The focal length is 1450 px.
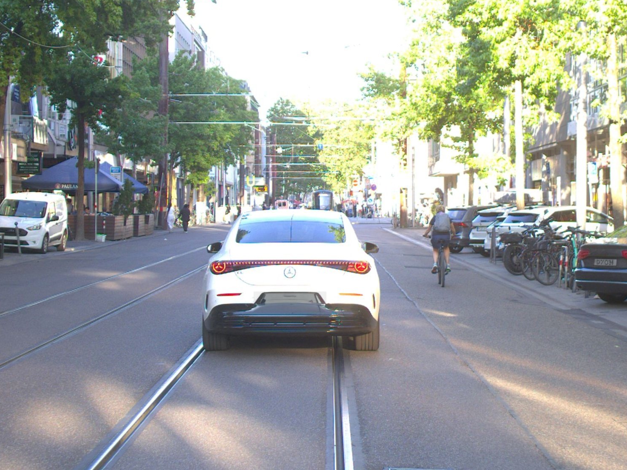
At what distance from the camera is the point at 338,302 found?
13830mm

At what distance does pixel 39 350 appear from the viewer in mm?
15298

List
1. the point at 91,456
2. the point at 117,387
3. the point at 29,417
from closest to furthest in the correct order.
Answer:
the point at 91,456 → the point at 29,417 → the point at 117,387

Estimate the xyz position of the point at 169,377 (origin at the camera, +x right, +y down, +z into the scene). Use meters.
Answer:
(-1.28, 1.26, 12.98)

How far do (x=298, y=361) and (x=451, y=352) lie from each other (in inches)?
77.6

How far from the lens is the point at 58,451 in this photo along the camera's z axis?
9083 mm

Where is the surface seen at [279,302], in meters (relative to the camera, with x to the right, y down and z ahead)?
(-0.33, 0.64, 13.83)

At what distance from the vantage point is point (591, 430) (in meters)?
10.3

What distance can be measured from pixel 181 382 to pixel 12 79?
95.0ft

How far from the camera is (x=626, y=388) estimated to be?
1285cm

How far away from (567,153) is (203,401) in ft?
166

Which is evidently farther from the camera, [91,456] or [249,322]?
[249,322]

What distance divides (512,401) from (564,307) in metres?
12.8

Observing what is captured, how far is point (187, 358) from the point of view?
14549 mm

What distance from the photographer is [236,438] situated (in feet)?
31.1

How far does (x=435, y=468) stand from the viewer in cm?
857

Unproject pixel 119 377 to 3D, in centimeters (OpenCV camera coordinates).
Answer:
(-171, 125, 1286)

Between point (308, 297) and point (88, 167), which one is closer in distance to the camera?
point (308, 297)

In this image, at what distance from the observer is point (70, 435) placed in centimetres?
964

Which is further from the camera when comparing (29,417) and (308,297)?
(308,297)

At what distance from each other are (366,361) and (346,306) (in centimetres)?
72

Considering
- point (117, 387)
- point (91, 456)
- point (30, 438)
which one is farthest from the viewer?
point (117, 387)

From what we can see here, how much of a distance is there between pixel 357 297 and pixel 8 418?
441 centimetres
